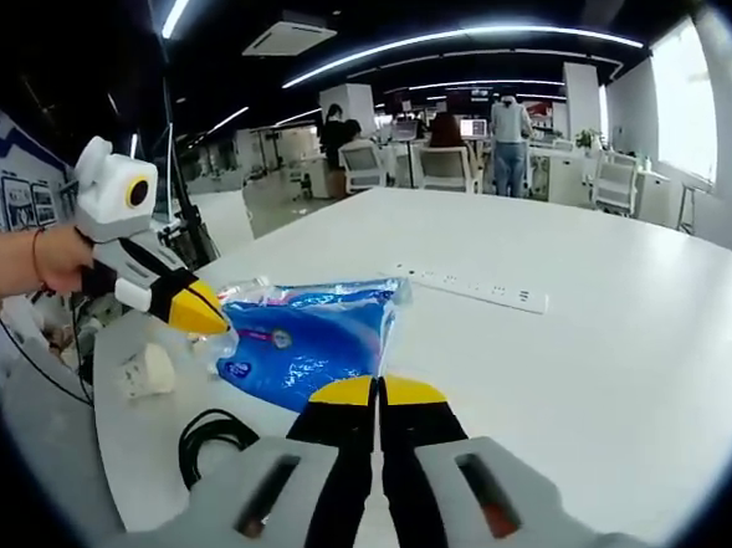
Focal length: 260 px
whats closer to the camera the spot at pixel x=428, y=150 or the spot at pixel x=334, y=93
the spot at pixel x=428, y=150
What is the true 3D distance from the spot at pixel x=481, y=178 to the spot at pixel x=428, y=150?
0.60 metres
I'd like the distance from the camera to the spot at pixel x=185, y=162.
3.97 metres
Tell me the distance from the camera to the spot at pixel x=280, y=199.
4.69 metres
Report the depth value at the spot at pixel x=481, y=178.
2.09 metres
